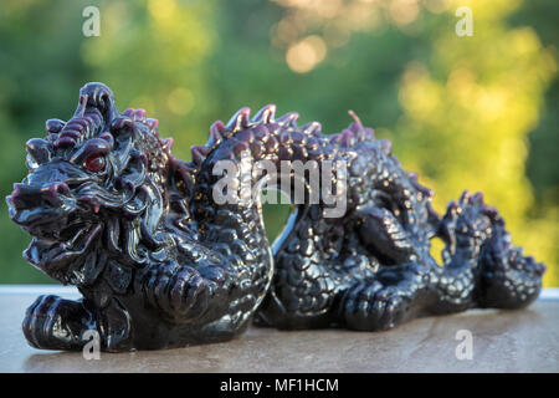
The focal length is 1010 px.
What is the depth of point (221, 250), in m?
0.336
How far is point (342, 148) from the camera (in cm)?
37.3
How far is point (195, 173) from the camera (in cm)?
34.4
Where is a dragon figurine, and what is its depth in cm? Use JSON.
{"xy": [226, 248], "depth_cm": 33.7}
